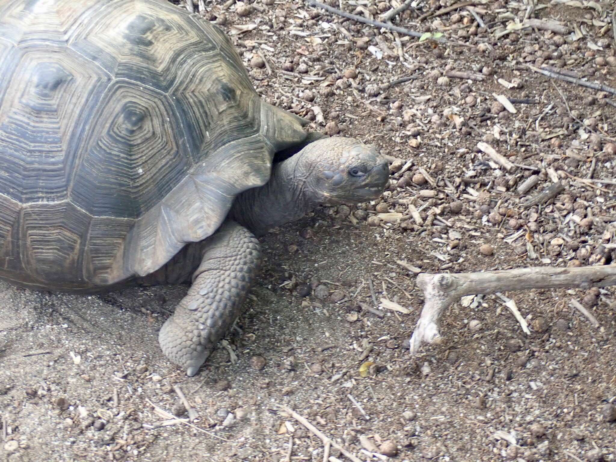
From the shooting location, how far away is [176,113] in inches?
118

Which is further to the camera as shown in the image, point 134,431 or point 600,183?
point 600,183

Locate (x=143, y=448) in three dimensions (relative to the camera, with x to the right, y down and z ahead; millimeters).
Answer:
(-708, 936, 2727)

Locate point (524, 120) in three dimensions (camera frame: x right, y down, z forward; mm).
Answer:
(1433, -733, 4188)

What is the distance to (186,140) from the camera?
3000 mm

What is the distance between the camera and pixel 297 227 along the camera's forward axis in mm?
3674

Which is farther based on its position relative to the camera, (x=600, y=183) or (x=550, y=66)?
(x=550, y=66)

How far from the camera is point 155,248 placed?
291cm

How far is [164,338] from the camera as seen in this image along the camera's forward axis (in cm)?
300

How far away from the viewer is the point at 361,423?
2822 mm

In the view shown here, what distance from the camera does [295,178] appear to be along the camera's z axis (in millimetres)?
3270

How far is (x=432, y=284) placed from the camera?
106 inches

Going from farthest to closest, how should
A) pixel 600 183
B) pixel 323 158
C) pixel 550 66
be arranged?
pixel 550 66, pixel 600 183, pixel 323 158

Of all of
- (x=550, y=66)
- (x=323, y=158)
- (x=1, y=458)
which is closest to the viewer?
(x=1, y=458)

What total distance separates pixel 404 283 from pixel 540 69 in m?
2.11

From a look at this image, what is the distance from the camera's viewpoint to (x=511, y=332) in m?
3.14

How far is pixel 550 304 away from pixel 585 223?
620mm

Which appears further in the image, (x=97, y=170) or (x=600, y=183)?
(x=600, y=183)

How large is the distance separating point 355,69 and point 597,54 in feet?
5.77

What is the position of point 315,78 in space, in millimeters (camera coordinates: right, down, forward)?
(50, -1070, 4449)

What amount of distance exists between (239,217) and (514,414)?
1677 mm

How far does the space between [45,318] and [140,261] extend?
2.27 feet

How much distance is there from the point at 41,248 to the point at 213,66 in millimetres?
1218
